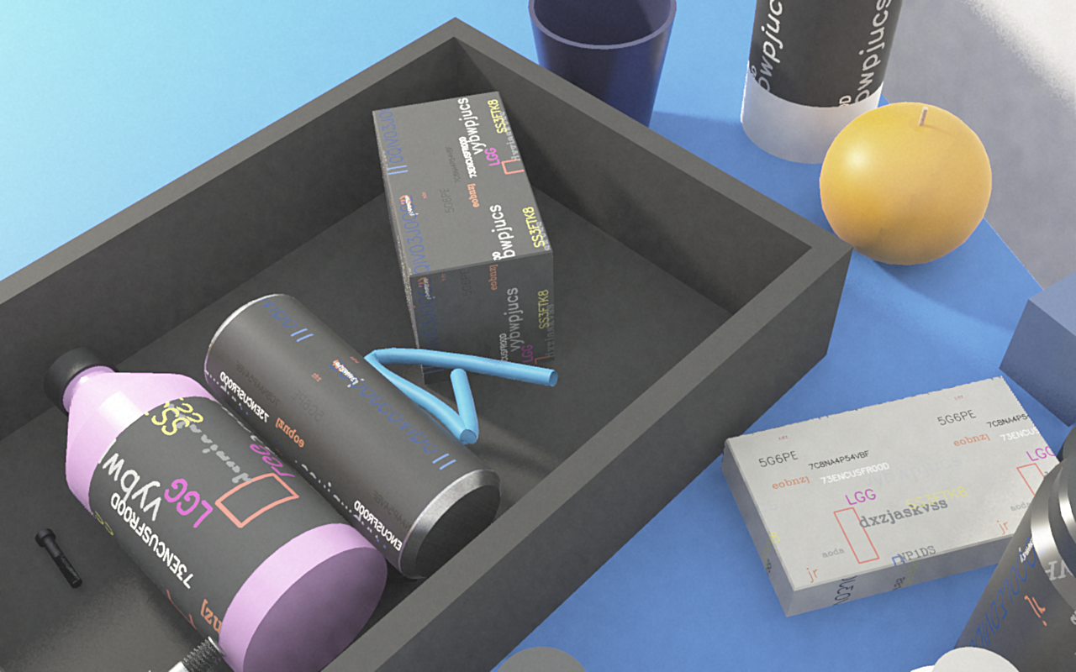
Query: How far are the bottle seen at (214, 517) and the box seen at (466, 232) from each other? Reply in plain English.
Result: They're about 16.9 centimetres apart.
Query: Which of the bolt seen at (58, 557) and point (894, 11) is at the greater distance from the camera? Reply in plain English.
Result: Point (894, 11) is deeper.
Query: Tell me the distance between the camera and point (218, 347). Reply in plain English.
Result: Maybe 49.4 centimetres.
Query: What's the depth of the box seen at (466, 232) in this frame? Reply in plain English.
Result: About 53.3 centimetres from the camera.
Query: Estimate the true distance between point (730, 201) and point (218, 347). Reply in plain English.
Result: It's about 23.9 centimetres.
